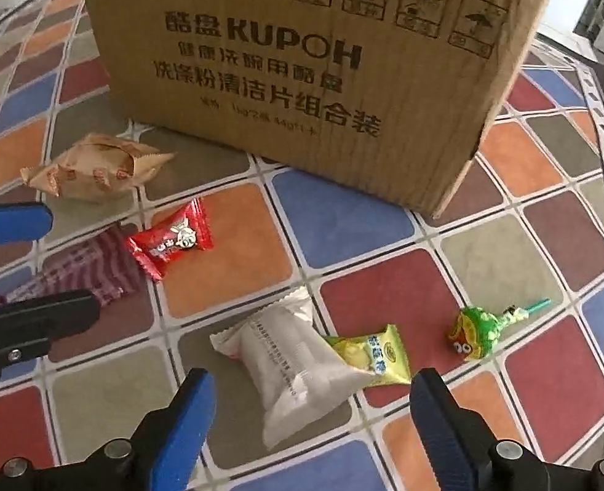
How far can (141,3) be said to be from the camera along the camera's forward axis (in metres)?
0.152

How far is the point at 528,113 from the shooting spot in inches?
10.92

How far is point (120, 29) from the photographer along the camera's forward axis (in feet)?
0.557

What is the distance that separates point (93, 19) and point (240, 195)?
144mm

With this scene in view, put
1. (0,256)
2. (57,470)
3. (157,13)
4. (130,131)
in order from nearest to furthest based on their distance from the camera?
(57,470) < (157,13) < (0,256) < (130,131)

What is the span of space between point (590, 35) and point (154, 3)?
3758mm

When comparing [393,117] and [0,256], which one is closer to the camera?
[393,117]

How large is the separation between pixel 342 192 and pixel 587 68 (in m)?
0.441

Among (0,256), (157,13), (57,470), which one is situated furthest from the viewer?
(0,256)

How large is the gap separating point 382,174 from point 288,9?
0.096 meters

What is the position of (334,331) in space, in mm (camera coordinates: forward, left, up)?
(175, -15, -40)

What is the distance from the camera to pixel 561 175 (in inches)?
9.46

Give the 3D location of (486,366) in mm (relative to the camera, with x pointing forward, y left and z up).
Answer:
(167, -92, -59)

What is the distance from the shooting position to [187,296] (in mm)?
181

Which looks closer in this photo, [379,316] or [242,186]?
[379,316]

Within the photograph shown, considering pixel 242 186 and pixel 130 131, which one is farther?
pixel 130 131

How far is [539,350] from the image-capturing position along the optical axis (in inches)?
6.73

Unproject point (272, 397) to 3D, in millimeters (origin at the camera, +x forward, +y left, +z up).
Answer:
(130, 11, -55)

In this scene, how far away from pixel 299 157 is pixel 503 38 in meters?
0.128

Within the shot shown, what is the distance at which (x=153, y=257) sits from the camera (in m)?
0.177

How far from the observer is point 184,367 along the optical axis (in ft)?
0.534

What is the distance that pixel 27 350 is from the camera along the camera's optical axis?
0.090m

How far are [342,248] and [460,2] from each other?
0.132 m
